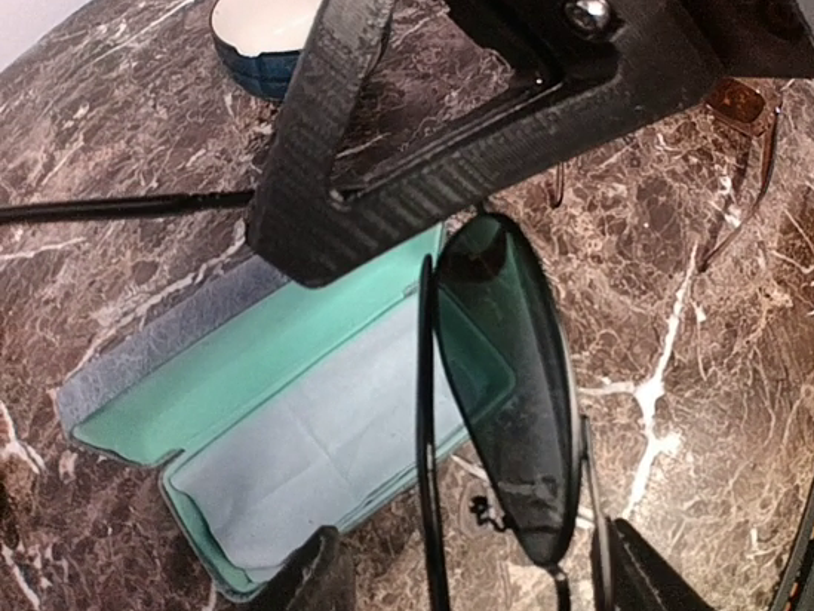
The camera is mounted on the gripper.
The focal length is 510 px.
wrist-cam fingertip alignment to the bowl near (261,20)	left by 120 mm, up by 121 mm
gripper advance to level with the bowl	230 mm
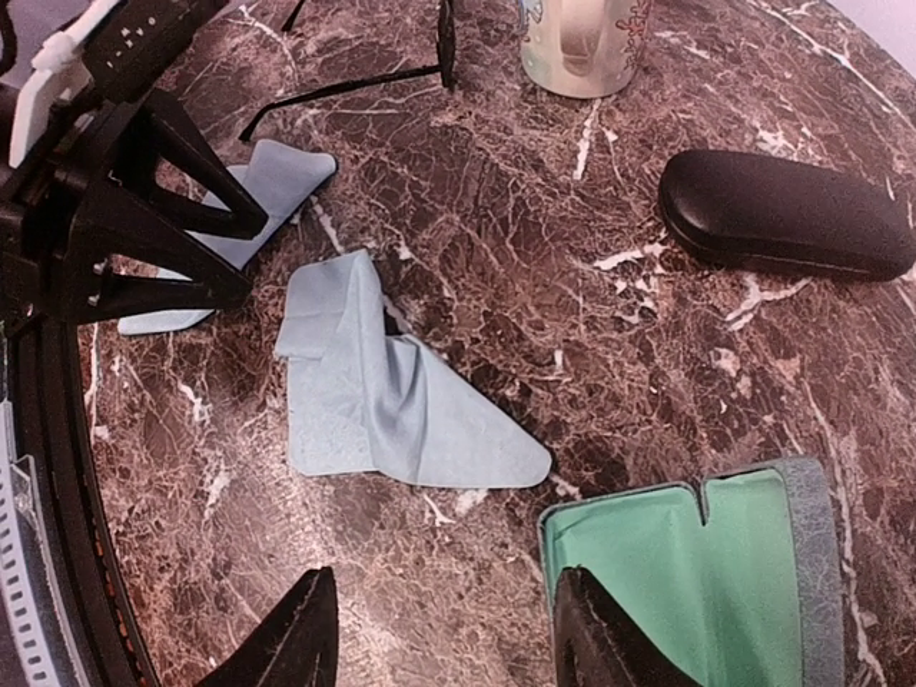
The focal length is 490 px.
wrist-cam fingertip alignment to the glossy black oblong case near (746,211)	right by 140 mm, up by 60 mm
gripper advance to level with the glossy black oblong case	140 mm
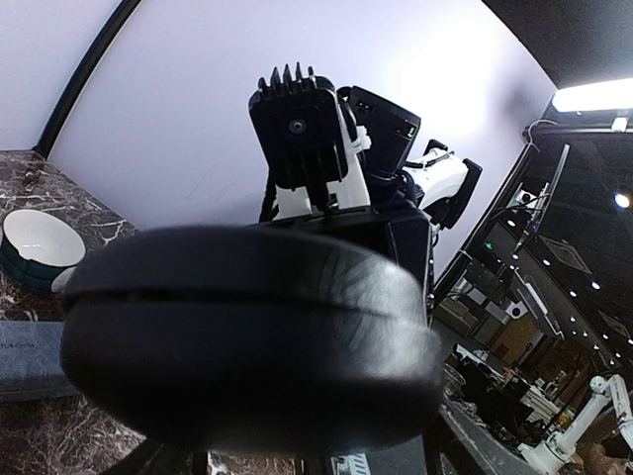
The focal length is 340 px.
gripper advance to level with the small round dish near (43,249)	208 mm
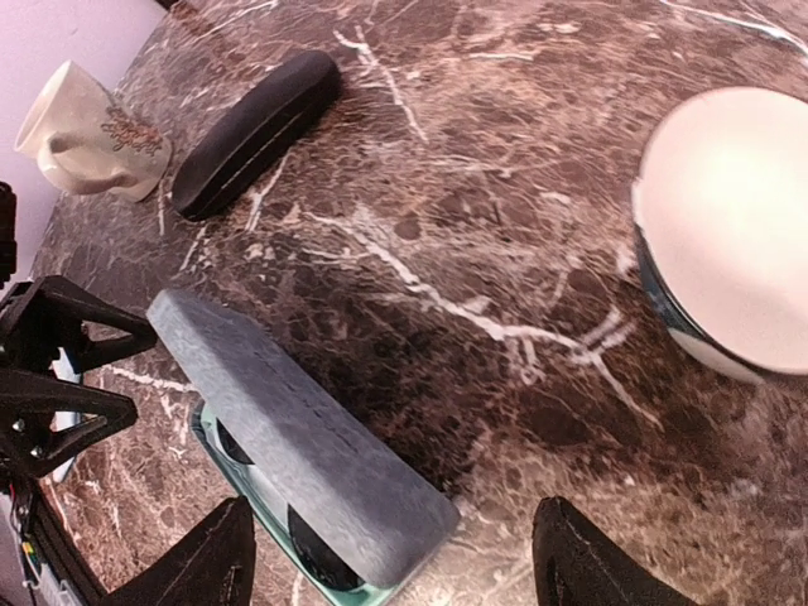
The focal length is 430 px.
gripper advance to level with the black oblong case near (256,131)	225 mm
